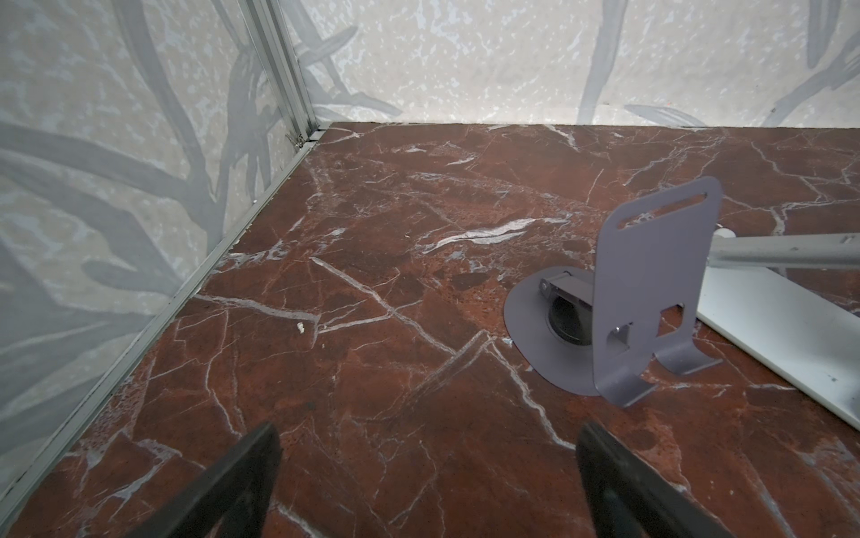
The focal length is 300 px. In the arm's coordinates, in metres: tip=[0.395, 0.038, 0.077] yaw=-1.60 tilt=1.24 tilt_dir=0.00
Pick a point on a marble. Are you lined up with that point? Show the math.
Marble: pixel (338, 333)
Going straight down, the gripper lands at: (438, 490)
Gap right in the image ≈ -0.062 m
Gap up in the image ≈ 0.083 m
Image right, in the arm's axes = (cos(yaw), sin(yaw)) = (cos(-1.60), sin(-1.60)) = (-0.029, -1.000)
Image up, in the arm's axes = (-sin(yaw), cos(yaw)) = (1.000, -0.029)
Move = gap right × image right + gap up × image up = -0.062 × (-0.029, -1.000) + 0.083 × (1.000, -0.029) = (0.085, 0.060) m
Target = tip + move = (0.395, 0.038) + (0.085, 0.060) = (0.480, 0.098) m
Length of the move = √(0.085² + 0.060²) = 0.104 m
Lined up (within 0.02 m)? 0.104 ≥ 0.02, so no
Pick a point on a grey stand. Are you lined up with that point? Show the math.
Grey stand: pixel (652, 254)
Going straight down, the gripper lands at: (438, 490)
Gap right in the image ≈ 0.092 m
Gap up in the image ≈ 0.057 m
Image right, in the arm's axes = (cos(yaw), sin(yaw)) = (cos(-1.60), sin(-1.60)) = (-0.029, -1.000)
Image up, in the arm's axes = (-sin(yaw), cos(yaw)) = (1.000, -0.029)
Move = gap right × image right + gap up × image up = 0.092 × (-0.029, -1.000) + 0.057 × (1.000, -0.029) = (0.054, -0.094) m
Target = tip + move = (0.395, 0.038) + (0.054, -0.094) = (0.449, -0.056) m
Length of the move = √(0.054² + (-0.094)²) = 0.108 m
Lined up (within 0.02 m)? 0.108 ≥ 0.02, so no
